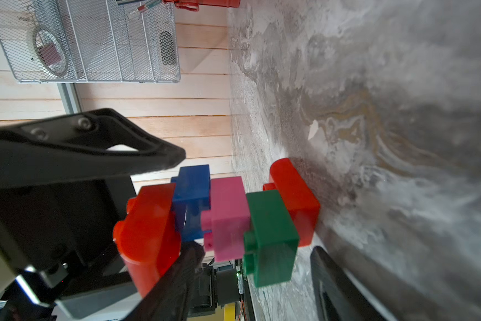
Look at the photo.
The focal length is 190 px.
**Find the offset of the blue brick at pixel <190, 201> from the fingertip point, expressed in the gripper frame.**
3.4 centimeters left, 2.4 centimeters up and 1.2 centimeters forward

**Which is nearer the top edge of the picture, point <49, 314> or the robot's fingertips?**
The robot's fingertips

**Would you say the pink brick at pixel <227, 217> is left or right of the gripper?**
Left

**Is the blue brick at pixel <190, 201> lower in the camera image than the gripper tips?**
No

